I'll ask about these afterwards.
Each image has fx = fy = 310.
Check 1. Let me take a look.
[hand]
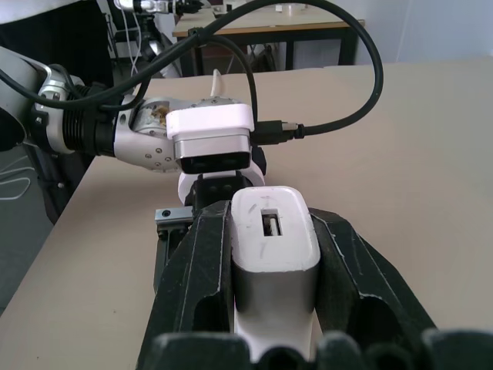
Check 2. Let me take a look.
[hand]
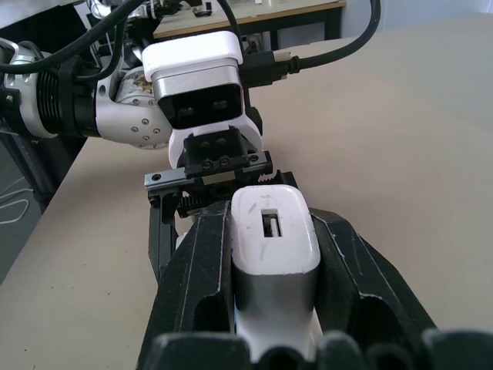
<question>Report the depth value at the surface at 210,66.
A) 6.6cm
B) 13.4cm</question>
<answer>B</answer>
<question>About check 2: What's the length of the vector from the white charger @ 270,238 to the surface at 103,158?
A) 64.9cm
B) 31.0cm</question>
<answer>B</answer>
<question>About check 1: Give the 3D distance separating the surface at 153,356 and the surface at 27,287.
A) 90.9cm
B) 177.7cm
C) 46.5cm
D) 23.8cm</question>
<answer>D</answer>
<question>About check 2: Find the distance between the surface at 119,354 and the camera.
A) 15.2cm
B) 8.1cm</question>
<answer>A</answer>
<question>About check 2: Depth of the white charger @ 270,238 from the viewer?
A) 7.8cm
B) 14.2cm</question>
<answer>A</answer>
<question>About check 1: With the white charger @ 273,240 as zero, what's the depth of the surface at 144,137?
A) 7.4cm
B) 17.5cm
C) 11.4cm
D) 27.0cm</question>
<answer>B</answer>
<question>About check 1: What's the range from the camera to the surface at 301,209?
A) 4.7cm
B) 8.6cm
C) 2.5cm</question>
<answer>B</answer>
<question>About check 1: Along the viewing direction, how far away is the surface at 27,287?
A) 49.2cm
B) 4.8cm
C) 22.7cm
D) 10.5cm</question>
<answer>C</answer>
